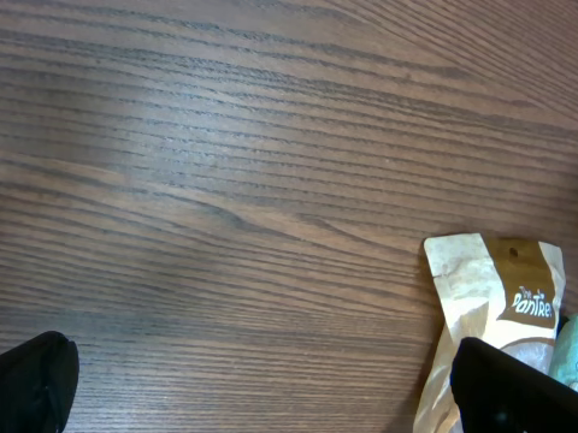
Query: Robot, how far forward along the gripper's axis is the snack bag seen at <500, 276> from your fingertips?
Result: around 14.5 cm
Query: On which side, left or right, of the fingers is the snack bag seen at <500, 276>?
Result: right
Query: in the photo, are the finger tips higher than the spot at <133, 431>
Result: yes
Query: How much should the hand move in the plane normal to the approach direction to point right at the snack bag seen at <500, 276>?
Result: 16.1 cm right / 7.7 cm down
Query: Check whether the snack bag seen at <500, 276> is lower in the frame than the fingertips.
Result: no
